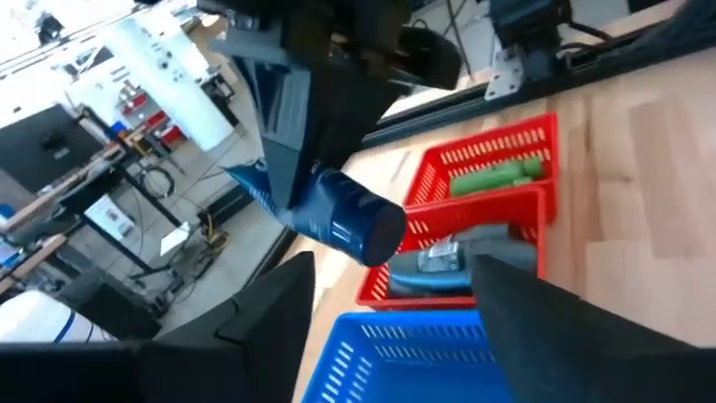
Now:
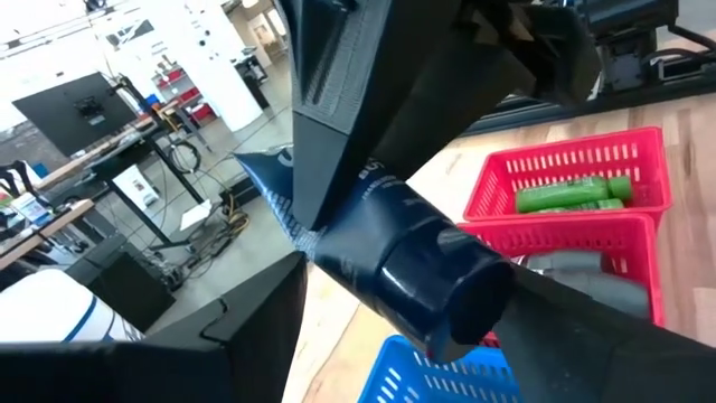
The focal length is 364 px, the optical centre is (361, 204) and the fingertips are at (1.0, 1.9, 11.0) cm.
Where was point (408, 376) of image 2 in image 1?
[360, 348]
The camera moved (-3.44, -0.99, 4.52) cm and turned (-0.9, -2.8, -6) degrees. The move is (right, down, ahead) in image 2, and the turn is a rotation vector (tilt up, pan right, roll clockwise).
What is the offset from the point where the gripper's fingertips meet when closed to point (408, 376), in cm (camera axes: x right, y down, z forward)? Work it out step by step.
Match in image 1: (360, 348)
Lens distortion: small
Without the rotation = (360, 348) rotated by (0.9, 2.8, 6) degrees = (363, 341)
Parallax in x = 363 - 408 = -45 px
Pixels from centre = 363 - 361 = 2 px
Depth = (focal length * move right - pixels from centre * move ahead) / parallax = (364 * (-3.44) - 2 * 4.52) / (-45) = (-1252.16 - 9.04) / (-45) = -1261.2 / (-45) = 28.0 cm
Right of the camera = (x - centre x) * depth / focal length = (408 - 361) * 28.0 / 364 = 3.6 cm
Down from the camera = (y - centre y) * depth / focal length = (376 - 204) * 28.0 / 364 = 13.2 cm
Offset = (right, down, depth) - fingertips = (3.6, 13.2, 28.0) - (1.0, 1.9, 11.0) = (2.6, 11.3, 17.0) cm
Between the fingers? no
